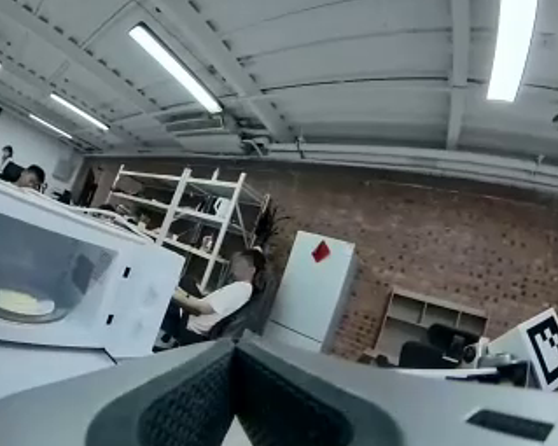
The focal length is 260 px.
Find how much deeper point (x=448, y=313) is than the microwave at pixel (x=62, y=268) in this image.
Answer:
1.64m
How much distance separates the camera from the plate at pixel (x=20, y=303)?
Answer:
0.32m
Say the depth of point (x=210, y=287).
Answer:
2.77m
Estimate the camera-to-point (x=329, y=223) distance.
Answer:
2.93m
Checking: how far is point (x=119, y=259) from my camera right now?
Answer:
0.44m
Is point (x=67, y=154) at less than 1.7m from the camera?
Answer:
No
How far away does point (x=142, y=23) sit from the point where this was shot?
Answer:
1.59m
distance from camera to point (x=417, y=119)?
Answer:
2.41m
